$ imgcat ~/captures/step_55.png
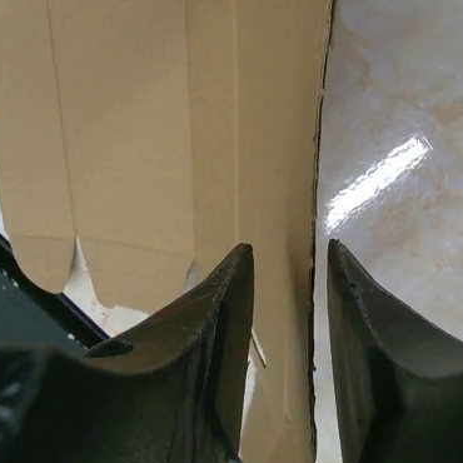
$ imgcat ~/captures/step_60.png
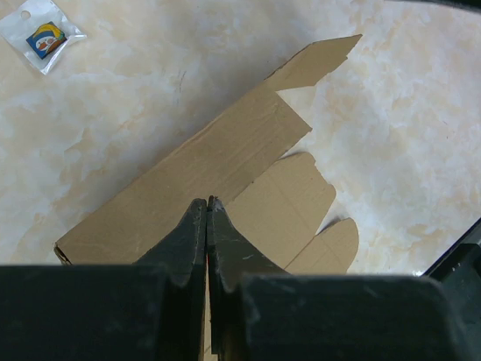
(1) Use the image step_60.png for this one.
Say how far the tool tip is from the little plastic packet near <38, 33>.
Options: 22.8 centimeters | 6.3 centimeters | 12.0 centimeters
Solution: 22.8 centimeters
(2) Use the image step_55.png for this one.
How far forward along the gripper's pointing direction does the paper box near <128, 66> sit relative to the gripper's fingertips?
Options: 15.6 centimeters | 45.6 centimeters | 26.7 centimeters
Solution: 15.6 centimeters
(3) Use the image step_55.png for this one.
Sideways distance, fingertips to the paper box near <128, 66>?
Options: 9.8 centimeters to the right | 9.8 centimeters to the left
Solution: 9.8 centimeters to the left
